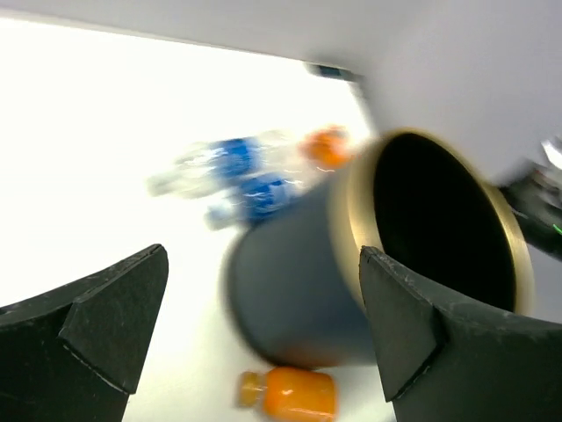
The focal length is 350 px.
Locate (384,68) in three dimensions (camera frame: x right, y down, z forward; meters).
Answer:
(0.257, -0.341, 0.800)

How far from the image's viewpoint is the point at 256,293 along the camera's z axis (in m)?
0.404

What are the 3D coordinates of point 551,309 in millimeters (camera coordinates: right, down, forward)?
(487, 166, 598)

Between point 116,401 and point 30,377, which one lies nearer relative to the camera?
point 30,377

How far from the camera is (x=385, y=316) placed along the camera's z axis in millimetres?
113

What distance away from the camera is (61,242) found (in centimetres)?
40.2

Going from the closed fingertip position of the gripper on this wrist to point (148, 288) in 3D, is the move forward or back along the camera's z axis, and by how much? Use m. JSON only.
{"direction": "back", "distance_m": 0.022}

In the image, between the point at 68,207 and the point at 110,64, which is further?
the point at 110,64

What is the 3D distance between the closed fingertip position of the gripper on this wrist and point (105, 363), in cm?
7.2

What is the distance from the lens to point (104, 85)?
19.64 inches

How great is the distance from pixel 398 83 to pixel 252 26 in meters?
0.356

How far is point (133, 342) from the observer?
0.373 feet

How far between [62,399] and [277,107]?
2.074 feet

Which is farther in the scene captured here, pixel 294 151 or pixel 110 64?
pixel 294 151

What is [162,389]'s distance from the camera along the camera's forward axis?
0.398 meters

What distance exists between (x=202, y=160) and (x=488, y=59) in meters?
0.547

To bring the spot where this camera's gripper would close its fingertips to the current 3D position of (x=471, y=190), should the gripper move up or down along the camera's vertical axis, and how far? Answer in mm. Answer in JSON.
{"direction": "up", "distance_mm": 43}

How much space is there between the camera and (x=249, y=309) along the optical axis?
0.425 metres

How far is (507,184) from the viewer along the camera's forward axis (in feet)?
1.374

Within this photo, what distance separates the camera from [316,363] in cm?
40.6

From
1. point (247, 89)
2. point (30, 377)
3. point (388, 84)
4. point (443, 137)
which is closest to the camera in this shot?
point (30, 377)

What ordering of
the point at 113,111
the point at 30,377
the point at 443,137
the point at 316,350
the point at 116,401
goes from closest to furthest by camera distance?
the point at 30,377 → the point at 116,401 → the point at 316,350 → the point at 113,111 → the point at 443,137

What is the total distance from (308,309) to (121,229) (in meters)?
0.265

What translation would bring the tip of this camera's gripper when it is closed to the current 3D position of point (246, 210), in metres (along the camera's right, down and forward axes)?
(-0.035, -0.022, 0.344)

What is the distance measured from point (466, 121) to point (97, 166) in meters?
0.656

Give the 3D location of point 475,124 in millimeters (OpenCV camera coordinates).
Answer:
(386, -172, 655)

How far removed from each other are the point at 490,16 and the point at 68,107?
71.3 centimetres
